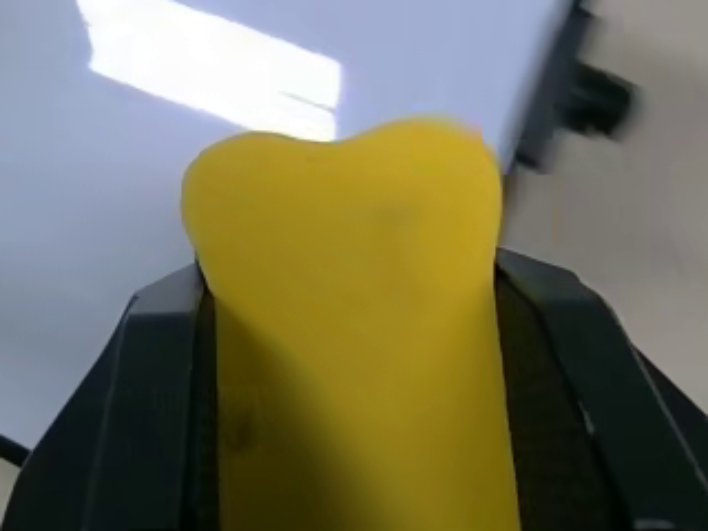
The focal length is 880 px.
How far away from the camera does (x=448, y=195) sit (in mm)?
96

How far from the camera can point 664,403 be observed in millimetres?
73

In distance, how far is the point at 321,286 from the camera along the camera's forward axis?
0.298ft

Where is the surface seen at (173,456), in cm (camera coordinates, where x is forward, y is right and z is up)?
(6.4, -1.3, -1.4)

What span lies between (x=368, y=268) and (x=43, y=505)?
42 millimetres

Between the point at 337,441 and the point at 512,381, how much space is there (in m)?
0.018

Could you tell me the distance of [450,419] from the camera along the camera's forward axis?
3.44 inches

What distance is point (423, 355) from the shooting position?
89 mm

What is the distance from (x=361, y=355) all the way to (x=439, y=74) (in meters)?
0.075

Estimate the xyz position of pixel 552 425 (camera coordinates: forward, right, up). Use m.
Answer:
(0.076, 0.016, -0.013)

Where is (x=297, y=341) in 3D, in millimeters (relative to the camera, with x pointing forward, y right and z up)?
(89, -6, -8)

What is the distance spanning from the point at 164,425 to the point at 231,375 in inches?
0.82

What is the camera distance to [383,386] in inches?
3.46

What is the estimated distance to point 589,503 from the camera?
68 mm

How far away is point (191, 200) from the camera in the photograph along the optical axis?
0.308 feet

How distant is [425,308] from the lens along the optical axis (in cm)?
9.1
